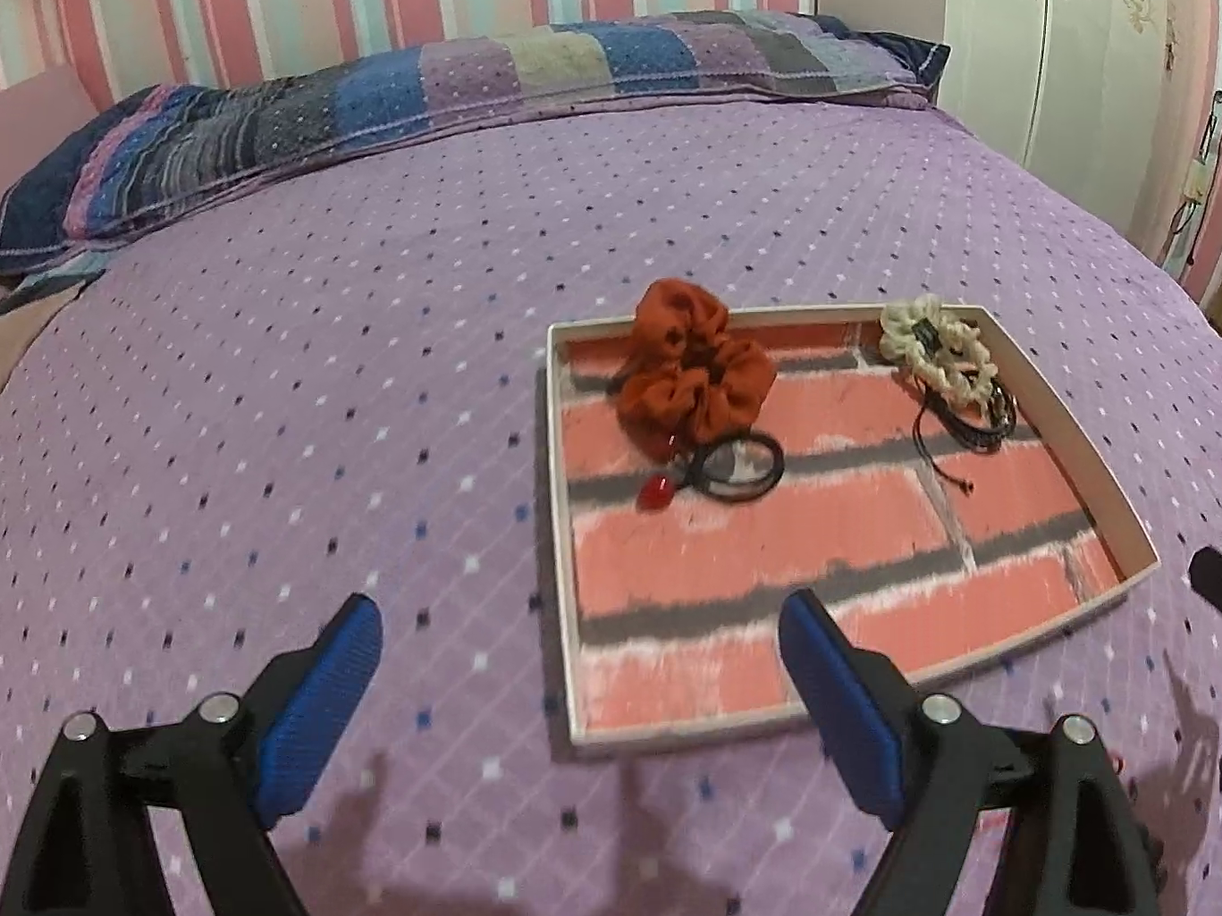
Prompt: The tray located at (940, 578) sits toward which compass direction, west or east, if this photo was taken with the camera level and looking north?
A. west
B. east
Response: B. east

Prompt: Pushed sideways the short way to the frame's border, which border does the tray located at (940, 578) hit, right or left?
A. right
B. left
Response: A. right

